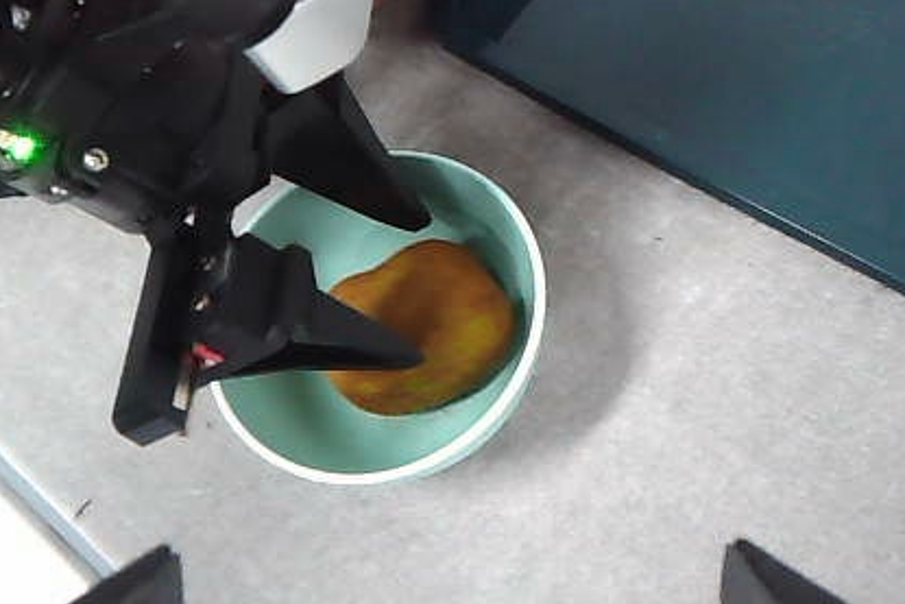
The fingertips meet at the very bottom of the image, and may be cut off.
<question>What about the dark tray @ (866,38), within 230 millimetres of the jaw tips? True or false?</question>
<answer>False.</answer>
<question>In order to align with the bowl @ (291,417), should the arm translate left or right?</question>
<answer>Left.</answer>
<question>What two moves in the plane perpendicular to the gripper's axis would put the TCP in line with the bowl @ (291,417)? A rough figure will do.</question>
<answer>Left 6 centimetres, then down 8 centimetres.</answer>
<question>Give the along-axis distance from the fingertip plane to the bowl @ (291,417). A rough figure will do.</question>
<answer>21 centimetres.</answer>
